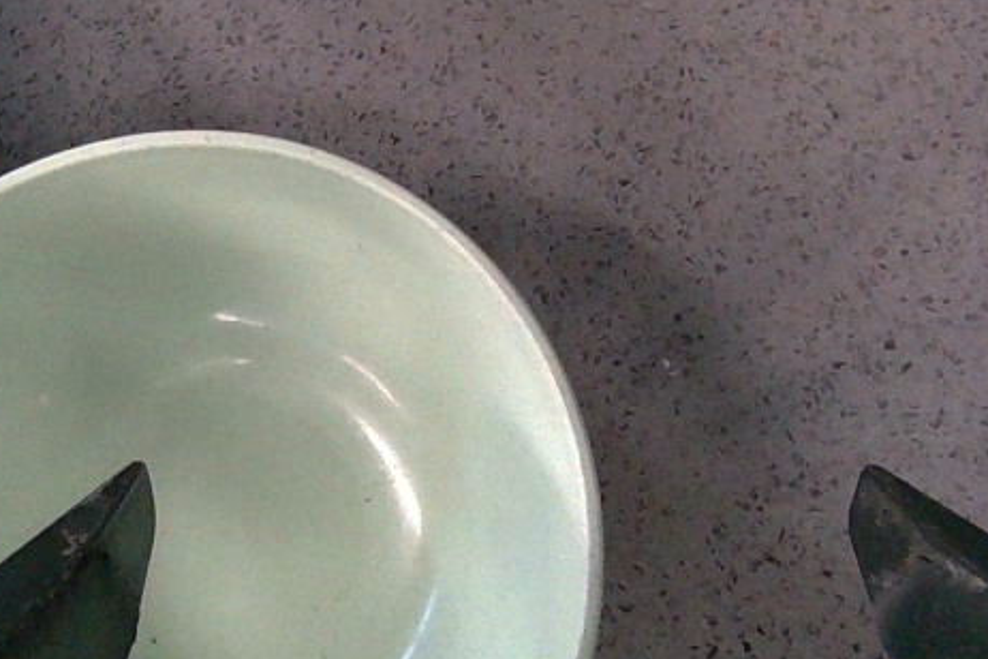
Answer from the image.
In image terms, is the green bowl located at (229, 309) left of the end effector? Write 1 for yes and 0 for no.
1
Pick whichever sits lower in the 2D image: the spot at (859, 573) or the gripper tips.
The spot at (859, 573).
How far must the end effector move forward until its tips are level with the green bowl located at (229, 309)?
About 7.7 cm.
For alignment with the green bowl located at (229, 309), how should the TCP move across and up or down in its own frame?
Left: 4.7 cm; down: 2.2 cm.
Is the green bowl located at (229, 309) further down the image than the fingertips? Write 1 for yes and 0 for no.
0.
